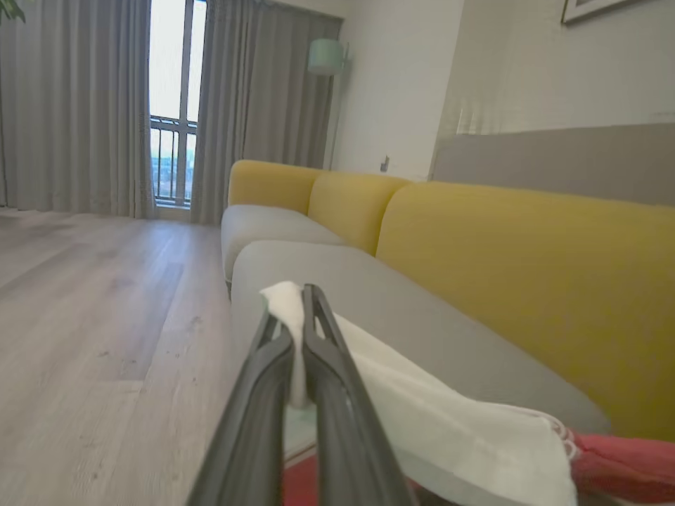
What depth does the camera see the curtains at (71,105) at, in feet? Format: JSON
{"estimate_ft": 8.7}
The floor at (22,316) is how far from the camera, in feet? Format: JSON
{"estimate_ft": 3.6}
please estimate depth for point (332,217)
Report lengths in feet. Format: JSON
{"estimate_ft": 6.7}
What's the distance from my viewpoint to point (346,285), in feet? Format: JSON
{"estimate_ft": 3.0}
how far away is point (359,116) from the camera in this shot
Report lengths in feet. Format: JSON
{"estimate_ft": 8.8}
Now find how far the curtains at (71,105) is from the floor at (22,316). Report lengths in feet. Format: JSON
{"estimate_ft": 7.9}
